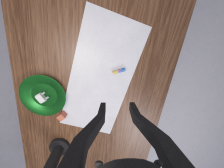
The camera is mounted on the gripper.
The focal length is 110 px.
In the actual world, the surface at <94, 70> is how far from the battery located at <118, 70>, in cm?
Looks like 9.3 cm.

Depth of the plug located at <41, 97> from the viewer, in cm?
It's roughly 42.4 cm from the lens.

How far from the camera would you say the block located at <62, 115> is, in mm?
Depth: 445 mm.

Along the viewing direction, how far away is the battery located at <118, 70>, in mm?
414 mm, roughly.

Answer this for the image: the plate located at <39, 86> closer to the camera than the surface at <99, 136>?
yep

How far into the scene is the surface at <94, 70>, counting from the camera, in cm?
Maybe 42.4 cm.

